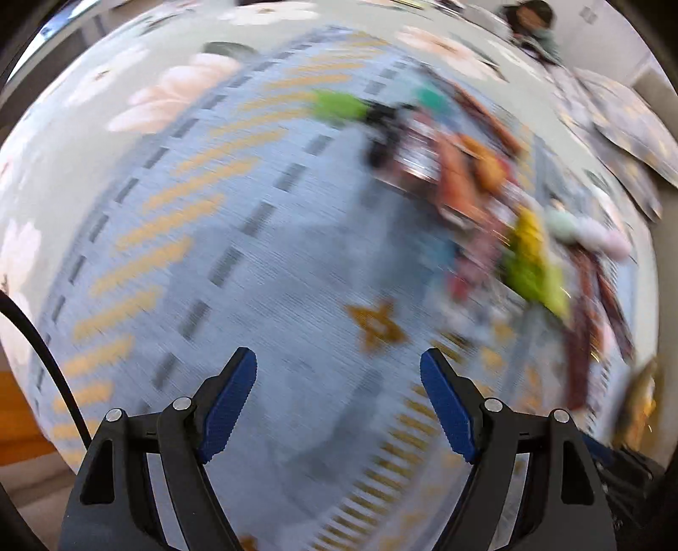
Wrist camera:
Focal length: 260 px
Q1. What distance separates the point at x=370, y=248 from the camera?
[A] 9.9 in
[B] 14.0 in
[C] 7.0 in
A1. C

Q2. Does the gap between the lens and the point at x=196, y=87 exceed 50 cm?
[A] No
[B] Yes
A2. A

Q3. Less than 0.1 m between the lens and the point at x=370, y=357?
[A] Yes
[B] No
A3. B

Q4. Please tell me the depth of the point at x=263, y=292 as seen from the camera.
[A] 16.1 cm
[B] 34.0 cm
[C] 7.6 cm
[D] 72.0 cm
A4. A

